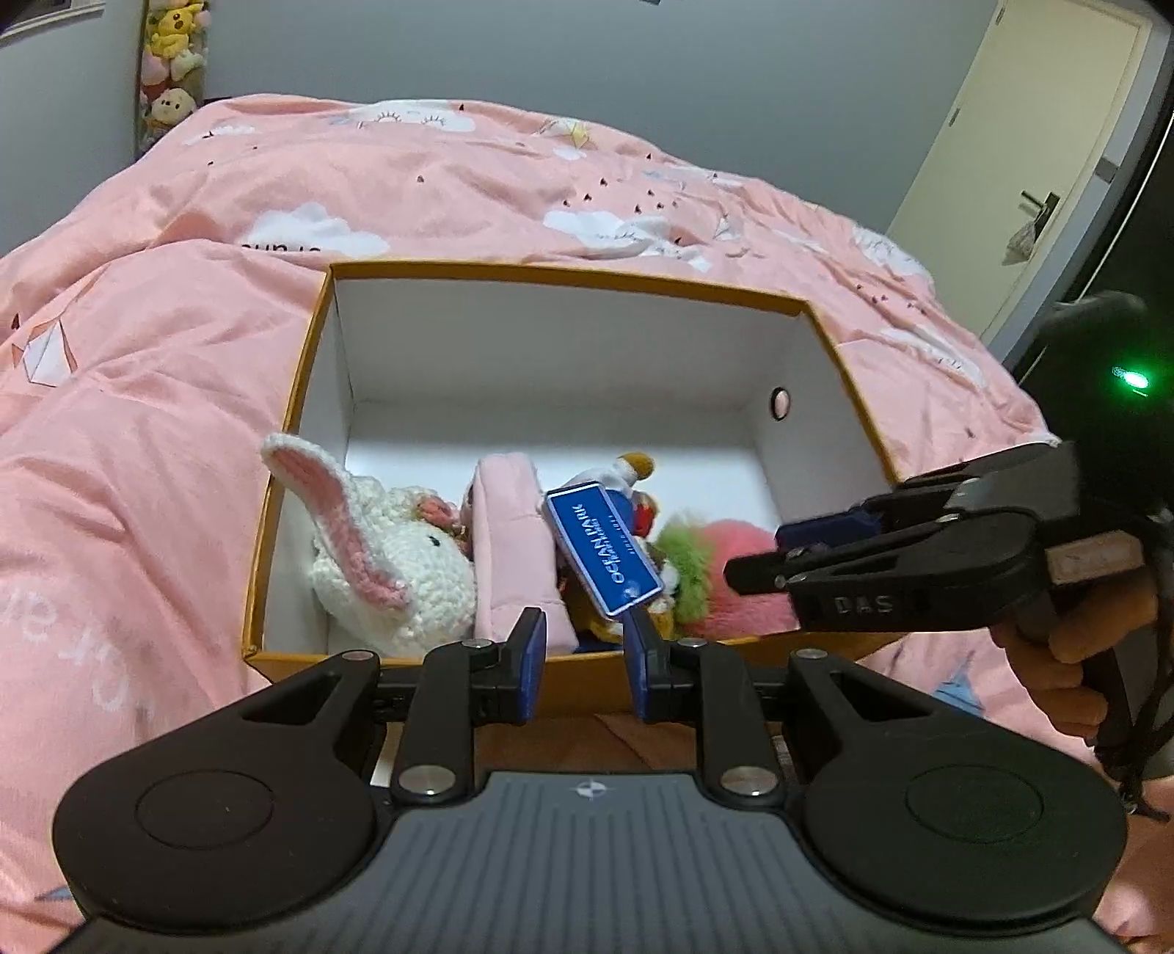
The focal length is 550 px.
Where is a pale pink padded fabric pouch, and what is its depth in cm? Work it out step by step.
Position in the image: (510, 550)
Opposite edges: (475, 567), (555, 548)
Span in the image = √((555 - 475)² + (567 - 548)²) = 82 px
True span ≈ 3.4 cm
Distance = focal length × true span / span in the image = 550 × 3.4 / 82 = 22.8 cm
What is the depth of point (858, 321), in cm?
72.5
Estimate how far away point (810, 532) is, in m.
0.254
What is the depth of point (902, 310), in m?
0.782
